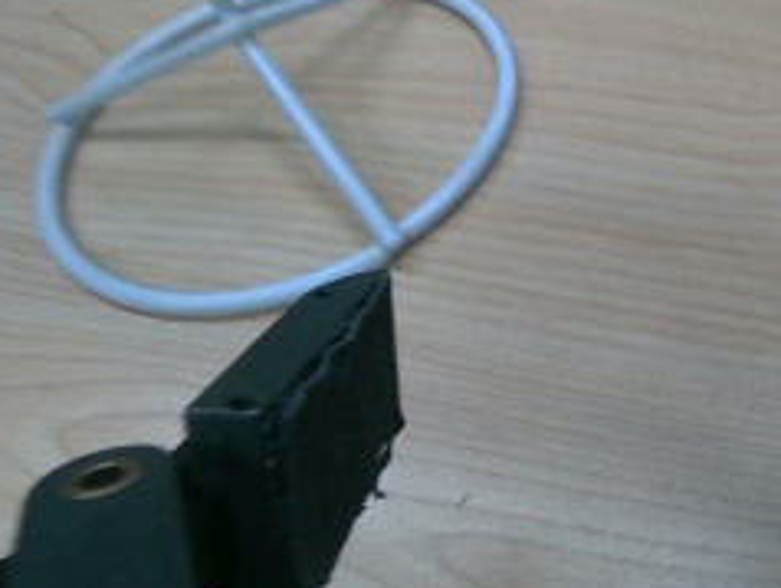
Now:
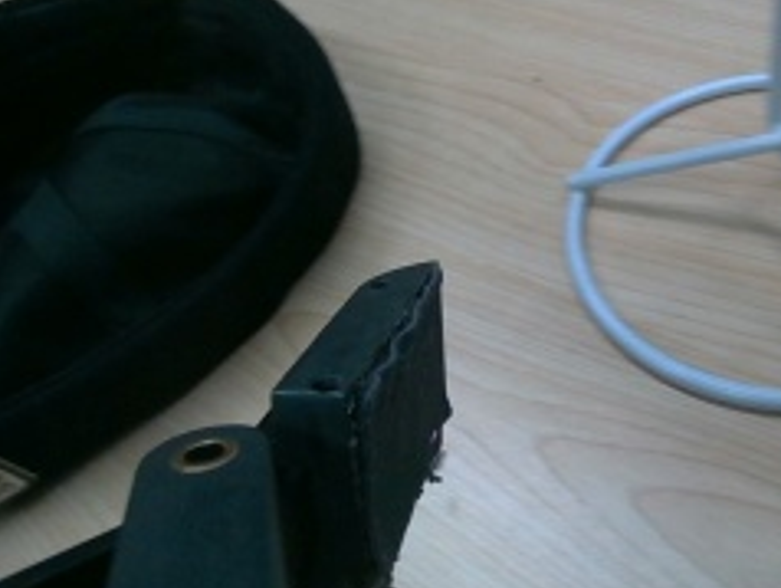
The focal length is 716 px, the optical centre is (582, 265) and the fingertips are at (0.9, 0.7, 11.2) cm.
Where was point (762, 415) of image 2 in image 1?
[215, 321]
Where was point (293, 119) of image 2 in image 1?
out of view
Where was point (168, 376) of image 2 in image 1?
out of view
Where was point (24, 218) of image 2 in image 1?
out of view
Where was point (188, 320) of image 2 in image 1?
out of view
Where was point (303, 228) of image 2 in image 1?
out of view
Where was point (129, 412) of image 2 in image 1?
out of view
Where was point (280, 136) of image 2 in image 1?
out of view
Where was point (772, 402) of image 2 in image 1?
[227, 305]
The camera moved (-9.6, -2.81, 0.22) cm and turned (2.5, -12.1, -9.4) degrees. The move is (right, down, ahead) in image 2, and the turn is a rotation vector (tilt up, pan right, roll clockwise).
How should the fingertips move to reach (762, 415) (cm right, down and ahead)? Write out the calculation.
In image 1: (215, 321)
Lens distortion: small
Without the rotation = (215, 321) rotated by (-2.5, 12.1, 9.4) degrees = (382, 302)
Parallax in x = 382 - 762 = -380 px
Pixels from centre = 382 - 582 = -200 px
Depth = (focal length * move right - pixels from centre * move ahead) / parallax = (716 * (-9.6) - (-200) * 0.22) / (-380) = (-6873.6 - (-44)) / (-380) = -6829.6 / (-380) = 18.0 cm
Right of the camera = (x - centre x) * depth / focal length = (762 - 582) * 18.0 / 716 = 4.5 cm
Down from the camera = (y - centre y) * depth / focal length = (415 - 265) * 18.0 / 716 = 3.8 cm
Offset = (right, down, depth) - fingertips = (4.5, 3.8, 18.0) - (0.9, 0.7, 11.2) = (3.6, 3.1, 6.8) cm
Is that point where the fingertips would close? no
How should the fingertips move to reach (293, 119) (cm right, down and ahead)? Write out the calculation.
In image 1: out of view, so can't triangulate
Depth ≈ 25.4 cm
Right of the camera = (x - centre x) * depth / focal length = (293 - 582) * 25.4 / 716 = -10.3 cm
Down from the camera = (y - centre y) * depth / focal length = (119 - 265) * 25.4 / 716 = -5.2 cm
Offset = (right, down, depth) - fingertips = (-10.3, -5.2, 25.4) - (0.9, 0.7, 11.2) = (-11.2, -5.9, 14.2) cm
Is that point where the fingertips would close? no
